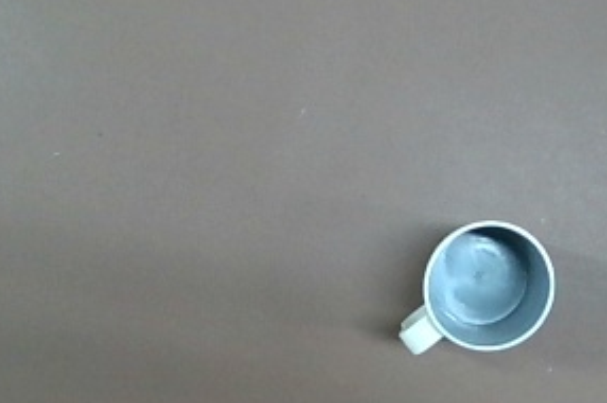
gripper opening for the cup at x=491, y=274	3.6 inches
estimated depth of the cup at x=491, y=274	23.6 inches
